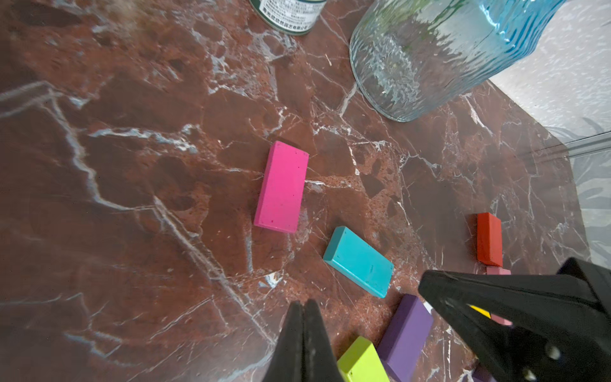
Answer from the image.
the teal block seen at (351, 255) grip opening (cm): 3.2
the magenta block seen at (278, 206) grip opening (cm): 3.0
length (the teal block seen at (351, 255)) (cm): 6.3
physical length of the magenta block seen at (278, 206) (cm): 6.0
